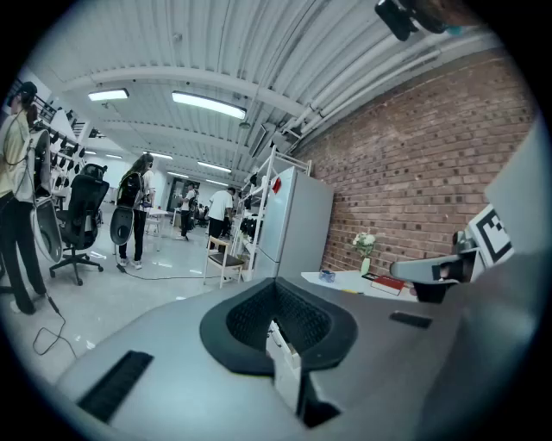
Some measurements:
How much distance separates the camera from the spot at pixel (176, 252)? That's 2.164 m.
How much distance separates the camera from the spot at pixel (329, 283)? That's 0.606 m.
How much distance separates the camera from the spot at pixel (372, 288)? That's 0.562 m.
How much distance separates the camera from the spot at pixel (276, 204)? That's 1.245 m.
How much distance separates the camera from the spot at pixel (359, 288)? That's 0.561 m.
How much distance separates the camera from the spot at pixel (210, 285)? That's 1.515 m.
